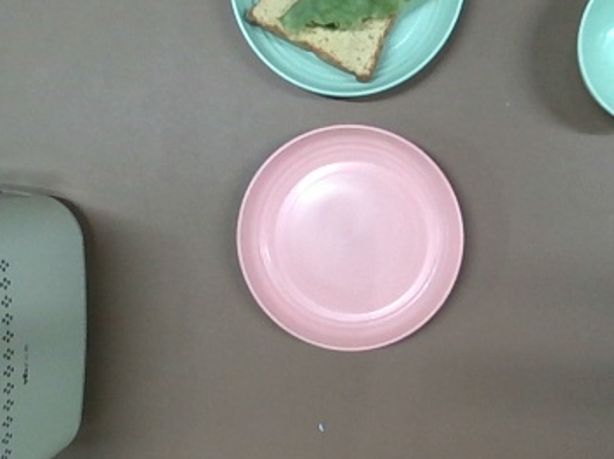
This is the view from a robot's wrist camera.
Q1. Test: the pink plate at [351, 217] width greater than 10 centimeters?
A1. yes

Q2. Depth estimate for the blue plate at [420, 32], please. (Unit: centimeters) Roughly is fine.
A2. 57

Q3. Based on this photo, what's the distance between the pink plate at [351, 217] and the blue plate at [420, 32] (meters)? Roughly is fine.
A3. 0.17

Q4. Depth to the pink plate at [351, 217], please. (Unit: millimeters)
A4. 605

